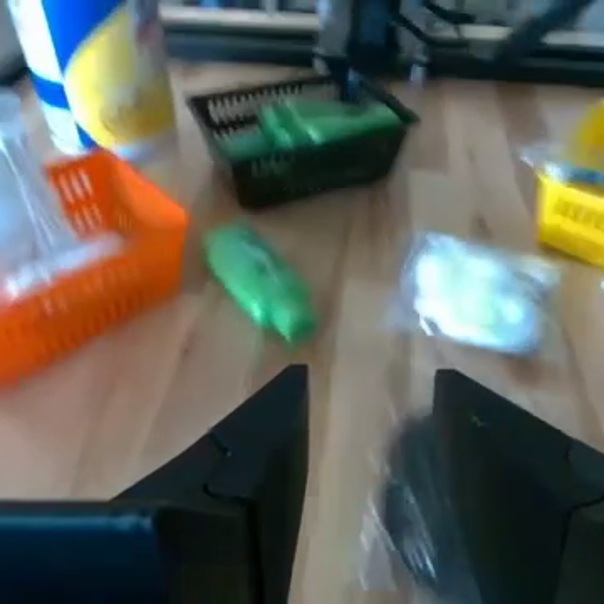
**Question:** If I poke the white crinkly packet at pixel x=479, y=291 on its left side, will it slide toward the centre of the photo?
**Answer:** no

**Question:** For someone opposite the camera, to bring the green tube at pixel x=260, y=284 closer to the white crinkly packet at pixel x=479, y=291, should I say move it to your right or left?
**Answer:** left

